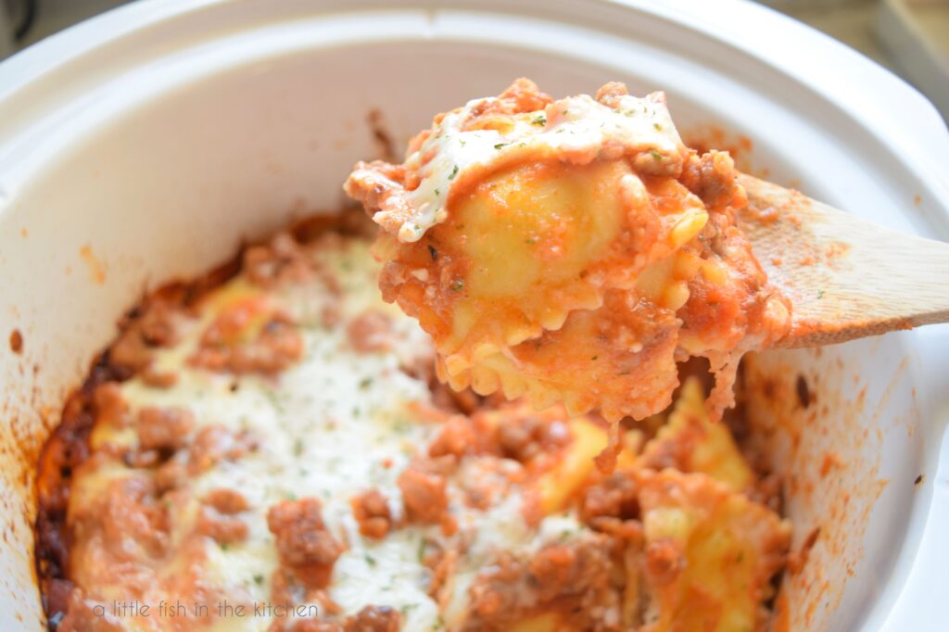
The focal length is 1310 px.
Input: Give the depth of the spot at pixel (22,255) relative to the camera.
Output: The depth of the spot at pixel (22,255) is 354 mm.
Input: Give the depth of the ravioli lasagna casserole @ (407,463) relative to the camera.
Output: The depth of the ravioli lasagna casserole @ (407,463) is 376 mm.
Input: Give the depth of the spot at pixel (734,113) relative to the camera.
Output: The depth of the spot at pixel (734,113) is 370 mm.
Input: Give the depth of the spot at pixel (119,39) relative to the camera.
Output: The depth of the spot at pixel (119,39) is 379 mm.
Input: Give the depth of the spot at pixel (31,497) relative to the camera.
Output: The depth of the spot at pixel (31,497) is 352 mm.
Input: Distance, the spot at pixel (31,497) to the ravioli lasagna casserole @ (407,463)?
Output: Taking depth into account, the spot at pixel (31,497) and the ravioli lasagna casserole @ (407,463) are 103 mm apart.
